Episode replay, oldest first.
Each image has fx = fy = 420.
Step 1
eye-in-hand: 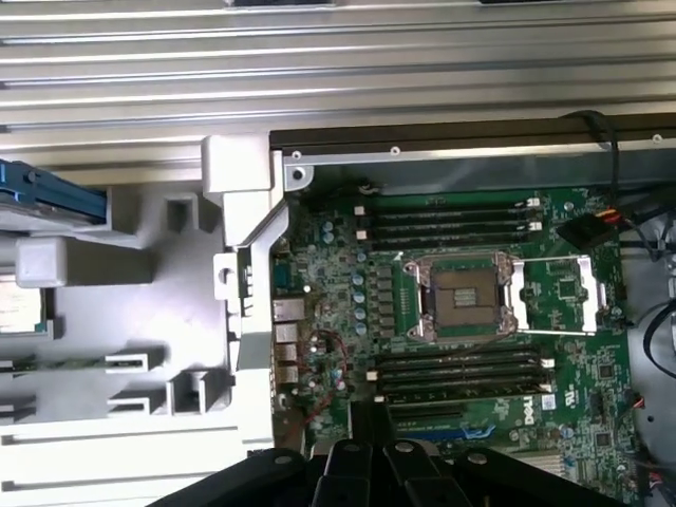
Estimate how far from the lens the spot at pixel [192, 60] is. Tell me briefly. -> About 38.3cm.
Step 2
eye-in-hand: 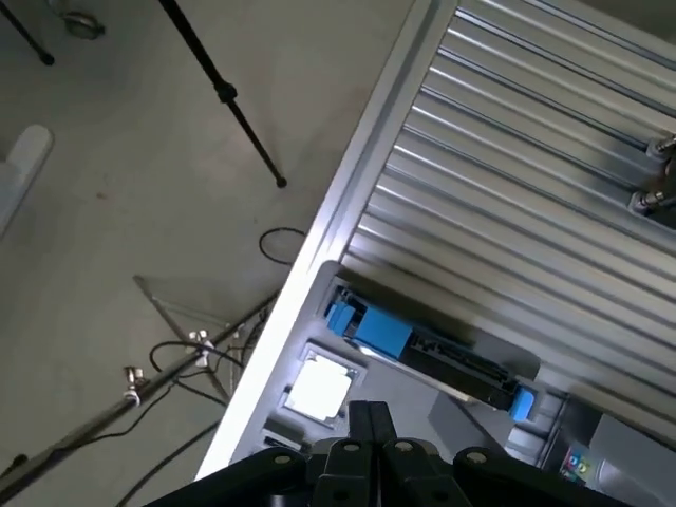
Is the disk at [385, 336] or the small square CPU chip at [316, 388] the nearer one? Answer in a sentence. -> I'd say the disk.
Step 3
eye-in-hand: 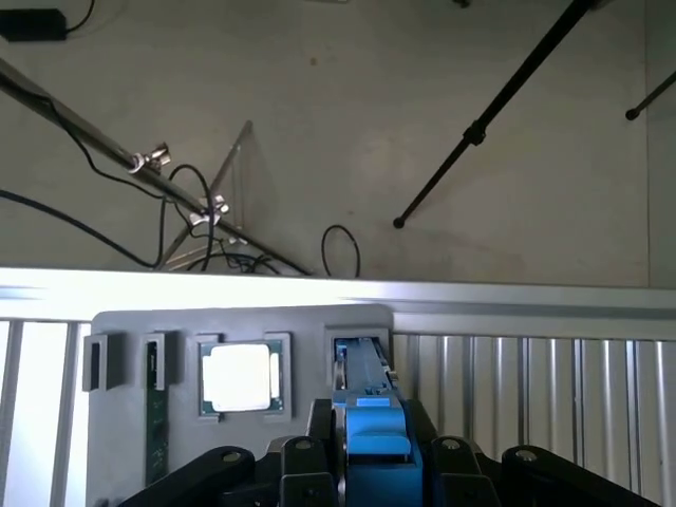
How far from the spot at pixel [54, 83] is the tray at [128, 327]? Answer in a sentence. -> The distance is about 123.1cm.
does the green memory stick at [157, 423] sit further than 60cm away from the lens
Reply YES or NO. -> NO.
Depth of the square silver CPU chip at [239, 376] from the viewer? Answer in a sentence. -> The square silver CPU chip at [239, 376] sits about 27.0cm away.
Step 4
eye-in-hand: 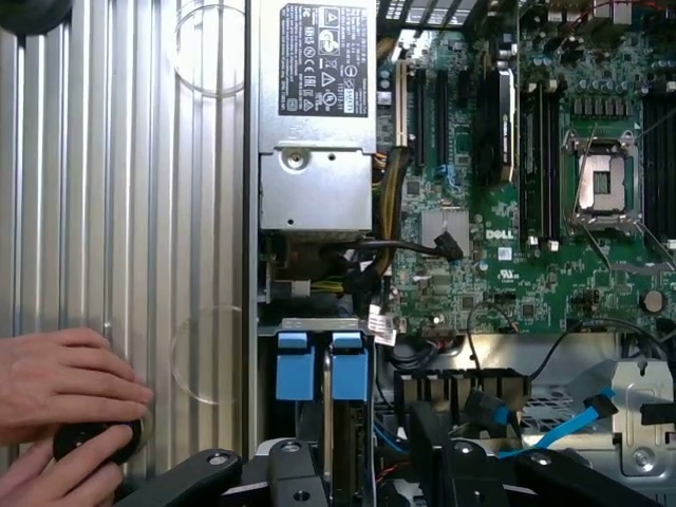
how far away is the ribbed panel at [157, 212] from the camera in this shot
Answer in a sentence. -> The ribbed panel at [157, 212] sits about 40.3cm away.
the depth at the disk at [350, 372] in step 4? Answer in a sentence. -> It's about 24.6cm away.
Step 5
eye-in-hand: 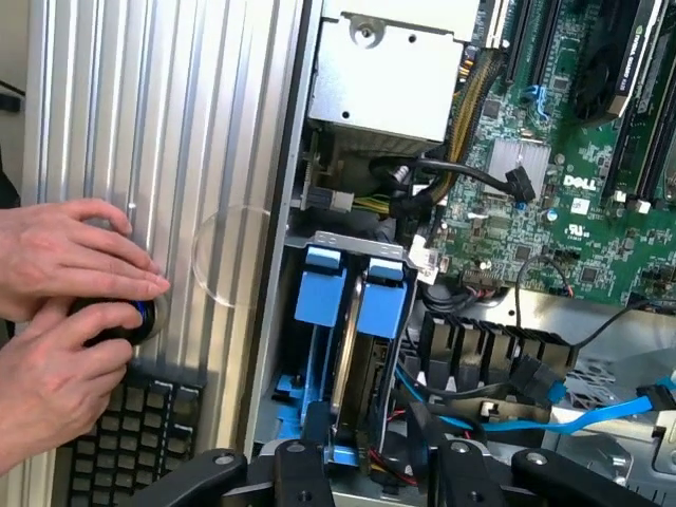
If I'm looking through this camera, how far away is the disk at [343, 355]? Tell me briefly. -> Around 22.6cm.
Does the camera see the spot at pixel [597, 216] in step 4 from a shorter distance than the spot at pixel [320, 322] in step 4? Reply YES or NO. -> NO.
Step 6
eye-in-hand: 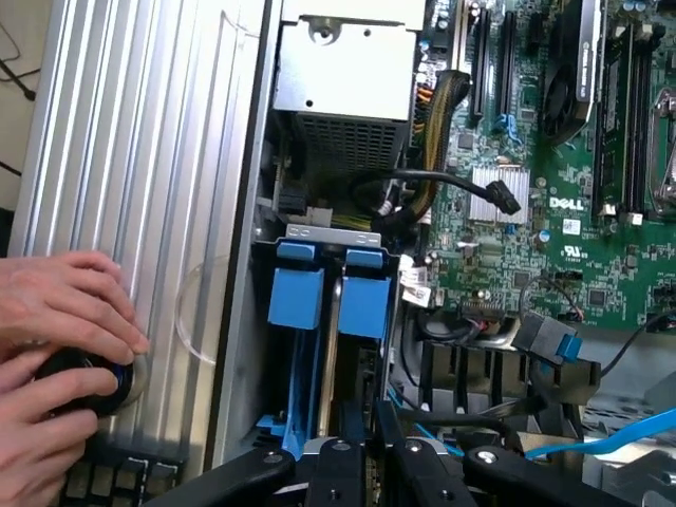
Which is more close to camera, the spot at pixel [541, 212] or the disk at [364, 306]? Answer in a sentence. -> The disk at [364, 306] is nearer.
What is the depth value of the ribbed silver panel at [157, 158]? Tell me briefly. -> Looks like 37.9cm.
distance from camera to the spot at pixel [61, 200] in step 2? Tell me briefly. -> Close to 122.0cm.
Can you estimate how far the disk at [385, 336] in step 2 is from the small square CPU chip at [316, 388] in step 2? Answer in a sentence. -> It's about 16.0cm.
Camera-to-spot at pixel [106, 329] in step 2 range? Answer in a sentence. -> I'd say 120.9cm.
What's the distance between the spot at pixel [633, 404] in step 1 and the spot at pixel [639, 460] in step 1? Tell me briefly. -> Estimated: 5.3cm.
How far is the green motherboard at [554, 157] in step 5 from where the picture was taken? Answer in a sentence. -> It's about 33.2cm away.
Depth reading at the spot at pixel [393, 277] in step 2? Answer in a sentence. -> Its depth is about 37.7cm.
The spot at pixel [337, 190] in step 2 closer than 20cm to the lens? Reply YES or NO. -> NO.
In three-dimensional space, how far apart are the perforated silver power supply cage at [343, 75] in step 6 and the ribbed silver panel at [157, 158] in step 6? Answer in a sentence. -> I get 25.0cm.
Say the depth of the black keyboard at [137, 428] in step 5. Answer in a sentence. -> It's 37.5cm away.
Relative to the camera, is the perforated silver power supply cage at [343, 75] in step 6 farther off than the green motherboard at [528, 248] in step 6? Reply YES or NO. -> NO.
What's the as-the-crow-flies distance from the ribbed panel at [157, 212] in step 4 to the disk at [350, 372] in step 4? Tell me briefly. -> Approximately 26.5cm.
